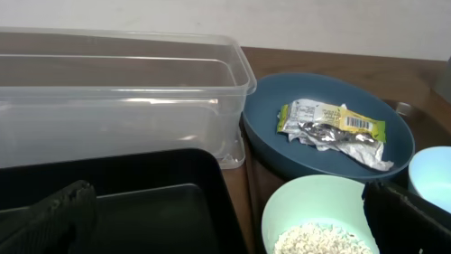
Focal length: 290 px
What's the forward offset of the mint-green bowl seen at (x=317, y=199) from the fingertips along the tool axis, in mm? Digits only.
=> 124
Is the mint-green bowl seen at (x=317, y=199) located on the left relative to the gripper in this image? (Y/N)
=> N
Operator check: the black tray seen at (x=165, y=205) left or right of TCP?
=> left
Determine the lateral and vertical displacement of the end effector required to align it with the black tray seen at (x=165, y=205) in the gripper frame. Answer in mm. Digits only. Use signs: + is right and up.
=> -59, -144
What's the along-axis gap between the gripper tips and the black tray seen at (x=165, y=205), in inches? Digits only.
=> 5.1
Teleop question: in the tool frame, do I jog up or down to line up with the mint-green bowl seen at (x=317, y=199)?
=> down
